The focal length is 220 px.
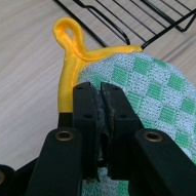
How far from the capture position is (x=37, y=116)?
0.22 metres

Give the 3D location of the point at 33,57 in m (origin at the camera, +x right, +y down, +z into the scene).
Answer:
(-0.076, -0.047, 0.255)

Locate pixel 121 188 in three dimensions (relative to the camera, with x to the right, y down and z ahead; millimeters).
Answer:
(9, 37, 95)

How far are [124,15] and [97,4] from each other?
0.139ft

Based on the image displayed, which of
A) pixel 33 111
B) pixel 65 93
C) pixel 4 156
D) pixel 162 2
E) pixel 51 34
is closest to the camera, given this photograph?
pixel 65 93

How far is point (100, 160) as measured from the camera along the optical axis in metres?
0.09

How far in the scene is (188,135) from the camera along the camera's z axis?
12.8 cm

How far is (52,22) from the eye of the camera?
0.937ft

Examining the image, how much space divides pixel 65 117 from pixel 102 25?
232 mm

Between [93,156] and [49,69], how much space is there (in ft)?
0.62

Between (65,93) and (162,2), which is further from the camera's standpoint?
(162,2)

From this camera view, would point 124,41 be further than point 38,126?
Yes

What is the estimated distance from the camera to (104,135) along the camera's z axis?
0.282 feet

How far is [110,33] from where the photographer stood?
0.29 meters

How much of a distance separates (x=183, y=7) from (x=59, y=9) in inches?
7.20

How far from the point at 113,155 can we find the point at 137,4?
292 millimetres

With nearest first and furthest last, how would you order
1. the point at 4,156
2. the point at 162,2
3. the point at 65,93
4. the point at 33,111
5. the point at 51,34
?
the point at 65,93, the point at 4,156, the point at 33,111, the point at 51,34, the point at 162,2

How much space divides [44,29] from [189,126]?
8.52 inches

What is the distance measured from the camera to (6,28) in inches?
10.62

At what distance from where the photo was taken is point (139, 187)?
75 mm

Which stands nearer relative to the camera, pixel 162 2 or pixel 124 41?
pixel 124 41

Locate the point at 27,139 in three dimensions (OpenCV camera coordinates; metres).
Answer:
(-0.069, 0.040, 0.212)

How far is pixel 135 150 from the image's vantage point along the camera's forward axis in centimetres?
7.3
